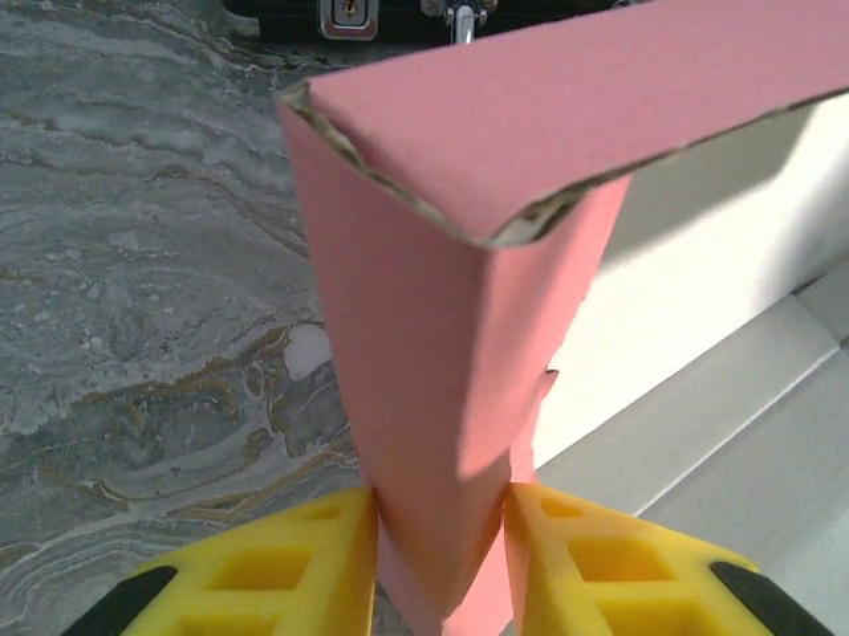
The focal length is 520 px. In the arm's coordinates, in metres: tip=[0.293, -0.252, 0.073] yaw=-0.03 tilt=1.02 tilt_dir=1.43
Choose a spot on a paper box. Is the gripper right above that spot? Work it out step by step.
Paper box: pixel (460, 171)
Spot straight below the gripper: (438, 514)
Error right in the picture ~ -0.009 m, ignoring height (the point only appears right of the landing spot because of the viewpoint)
Error up in the picture ~ 0.018 m
Picture right, in the arm's axes = (cos(yaw), sin(yaw)) = (cos(-0.03), sin(-0.03)) = (1.000, -0.030)
Picture up, in the arm's axes = (-sin(yaw), cos(yaw)) = (0.030, 1.000)
Move = error right * picture right + error up * picture up = -0.009 * (1.000, -0.030) + 0.018 * (0.030, 1.000) = (-0.008, 0.018) m
Target = tip + move = (0.293, -0.252) + (-0.008, 0.018) = (0.285, -0.234) m
Distance to move = sqrt((-0.008)**2 + 0.018**2) = 0.01970 m
Lined up (within 0.02 m)? 0.01970 < 0.02, so yes
